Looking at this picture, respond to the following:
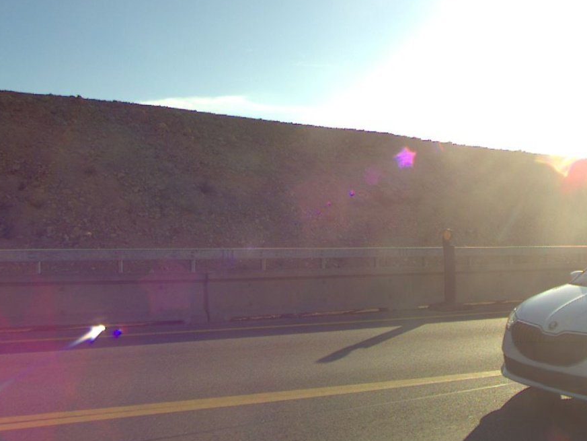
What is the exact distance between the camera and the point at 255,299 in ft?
36.7

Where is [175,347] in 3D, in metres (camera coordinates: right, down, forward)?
(-1.44, 1.48, 7.98)

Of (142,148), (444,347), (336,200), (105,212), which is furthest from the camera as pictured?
(336,200)

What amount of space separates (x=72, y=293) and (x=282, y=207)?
9391 millimetres

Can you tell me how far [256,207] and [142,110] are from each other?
5.70 meters

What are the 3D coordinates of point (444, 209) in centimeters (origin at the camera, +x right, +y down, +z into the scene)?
(507, -36, 2242)

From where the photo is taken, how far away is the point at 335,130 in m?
25.4

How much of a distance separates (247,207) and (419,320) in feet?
27.3

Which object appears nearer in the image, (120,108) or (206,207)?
(206,207)

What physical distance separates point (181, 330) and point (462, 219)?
584 inches

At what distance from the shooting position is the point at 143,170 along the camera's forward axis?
17.8 metres

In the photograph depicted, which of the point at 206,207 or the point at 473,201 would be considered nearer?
the point at 206,207

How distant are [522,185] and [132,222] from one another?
704 inches

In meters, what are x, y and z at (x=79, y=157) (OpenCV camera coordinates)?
(-5.59, -1.56, 17.21)

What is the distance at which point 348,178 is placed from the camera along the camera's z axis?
21.9 meters

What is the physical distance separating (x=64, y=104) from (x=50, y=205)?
18.1ft

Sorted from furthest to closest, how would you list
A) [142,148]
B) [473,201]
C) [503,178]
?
[503,178] → [473,201] → [142,148]

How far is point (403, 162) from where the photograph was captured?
981 inches

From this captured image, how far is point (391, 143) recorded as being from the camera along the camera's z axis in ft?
86.6

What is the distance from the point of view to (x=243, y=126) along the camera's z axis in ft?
75.0

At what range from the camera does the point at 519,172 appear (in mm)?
28849

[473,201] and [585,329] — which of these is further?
[473,201]

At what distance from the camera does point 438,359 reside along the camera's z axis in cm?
744
